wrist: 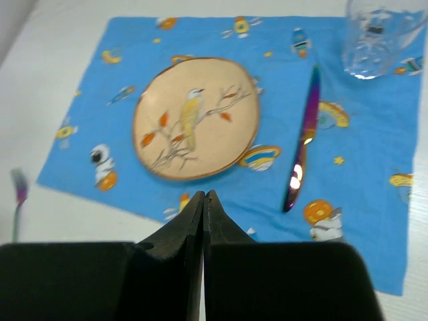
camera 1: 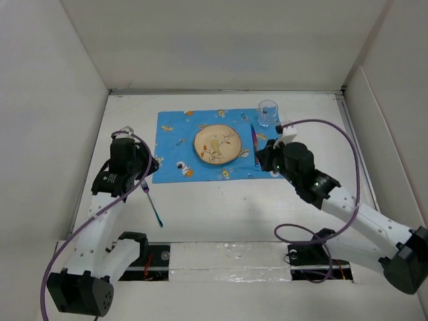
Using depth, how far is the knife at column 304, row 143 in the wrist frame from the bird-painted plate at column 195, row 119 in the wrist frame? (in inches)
6.3in
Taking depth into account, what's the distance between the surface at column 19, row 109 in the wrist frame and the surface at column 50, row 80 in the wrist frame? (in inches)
3.3in
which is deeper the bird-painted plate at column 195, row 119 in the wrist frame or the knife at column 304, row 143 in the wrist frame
The bird-painted plate
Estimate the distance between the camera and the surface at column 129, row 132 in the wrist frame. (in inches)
17.1in
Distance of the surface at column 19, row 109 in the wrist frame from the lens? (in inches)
20.9in
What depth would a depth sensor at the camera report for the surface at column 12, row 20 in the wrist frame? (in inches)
24.1in
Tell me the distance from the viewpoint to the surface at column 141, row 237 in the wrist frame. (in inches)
14.7in
